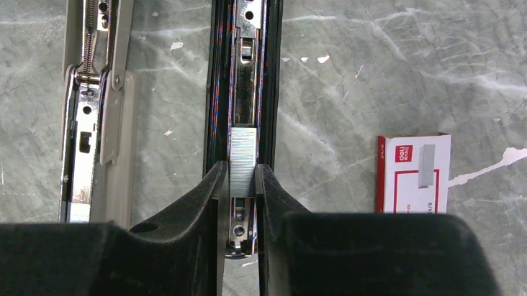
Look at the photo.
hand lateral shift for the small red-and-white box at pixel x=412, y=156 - Right by 9 cm
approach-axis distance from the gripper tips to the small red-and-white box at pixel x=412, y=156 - 2 cm
